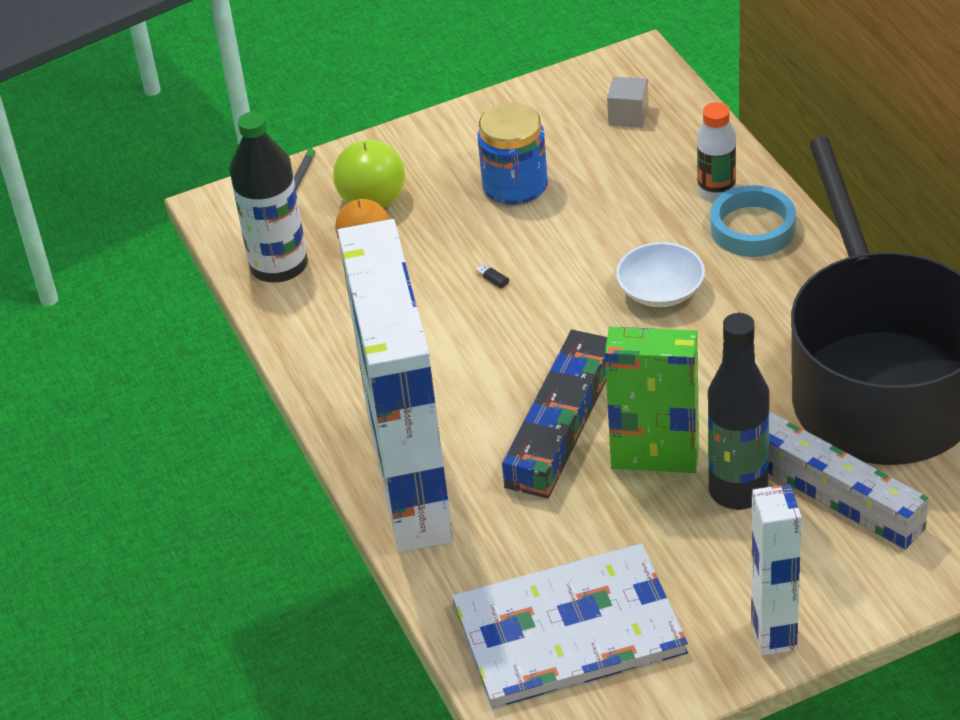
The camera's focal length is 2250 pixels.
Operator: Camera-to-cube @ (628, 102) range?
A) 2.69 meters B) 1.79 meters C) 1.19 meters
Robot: A
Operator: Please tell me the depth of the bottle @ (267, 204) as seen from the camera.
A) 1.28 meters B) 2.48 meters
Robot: B
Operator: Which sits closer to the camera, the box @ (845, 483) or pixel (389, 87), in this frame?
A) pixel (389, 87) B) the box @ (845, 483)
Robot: B
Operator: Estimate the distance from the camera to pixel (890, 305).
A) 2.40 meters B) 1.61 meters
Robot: A
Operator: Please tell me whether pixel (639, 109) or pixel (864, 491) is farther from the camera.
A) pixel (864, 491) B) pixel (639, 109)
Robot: B
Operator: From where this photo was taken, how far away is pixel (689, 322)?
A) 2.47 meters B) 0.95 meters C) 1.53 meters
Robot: A
